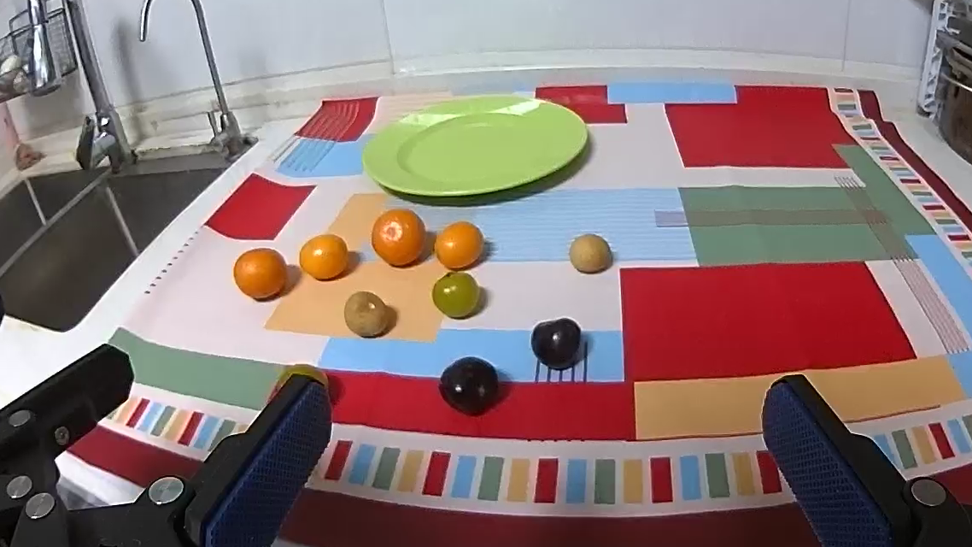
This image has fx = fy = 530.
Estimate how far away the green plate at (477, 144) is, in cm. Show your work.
Physical size ≈ 22.0 cm
Opposite edges: (361, 161), (589, 134)
Size in the image = √((589 - 361)² + (161 - 134)²) = 230 px
Distance from the camera = focal length · physical size / size in the image = 530 · 22.0 / 230 = 50.7 cm
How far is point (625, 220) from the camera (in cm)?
40.2
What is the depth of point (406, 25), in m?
0.61
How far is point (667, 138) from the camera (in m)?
0.52
